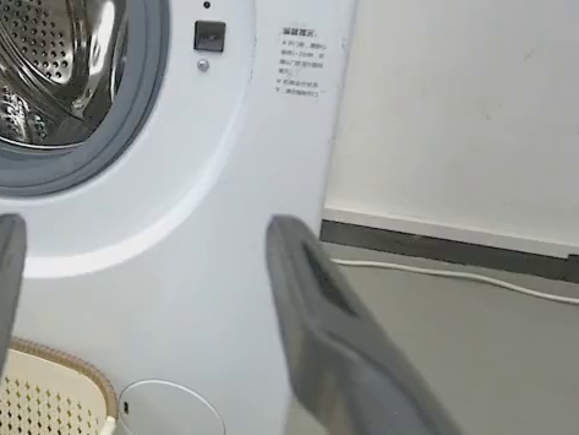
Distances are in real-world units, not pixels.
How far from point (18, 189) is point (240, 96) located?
234mm

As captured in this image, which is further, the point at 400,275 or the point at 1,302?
the point at 400,275

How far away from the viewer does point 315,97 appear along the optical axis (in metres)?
0.429

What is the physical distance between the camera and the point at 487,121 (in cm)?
99.1

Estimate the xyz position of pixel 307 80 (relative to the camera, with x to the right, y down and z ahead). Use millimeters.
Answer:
(11, -94, 423)

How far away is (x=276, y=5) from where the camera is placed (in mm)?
402

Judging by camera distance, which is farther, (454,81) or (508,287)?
(508,287)

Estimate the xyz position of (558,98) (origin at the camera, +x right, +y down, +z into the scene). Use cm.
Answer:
(36.9, -17.0, 96.3)

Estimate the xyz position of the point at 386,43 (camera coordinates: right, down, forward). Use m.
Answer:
(0.137, -0.259, 0.947)

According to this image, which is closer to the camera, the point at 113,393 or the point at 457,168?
the point at 113,393

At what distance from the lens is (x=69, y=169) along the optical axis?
50.6 centimetres

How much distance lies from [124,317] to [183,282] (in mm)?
79

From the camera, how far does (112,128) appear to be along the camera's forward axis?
0.476 m

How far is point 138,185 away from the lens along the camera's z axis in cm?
50.2

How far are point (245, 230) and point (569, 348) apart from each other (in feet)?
2.153

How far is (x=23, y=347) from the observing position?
1.895ft

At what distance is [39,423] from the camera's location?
24.03 inches

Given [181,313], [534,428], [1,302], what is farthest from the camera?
[534,428]

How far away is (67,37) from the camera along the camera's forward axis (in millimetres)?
786

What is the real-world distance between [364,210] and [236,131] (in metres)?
0.655

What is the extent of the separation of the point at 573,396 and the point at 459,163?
358 mm

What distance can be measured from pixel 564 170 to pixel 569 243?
0.125 meters

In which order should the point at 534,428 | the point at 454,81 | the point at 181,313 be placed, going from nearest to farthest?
the point at 181,313, the point at 534,428, the point at 454,81
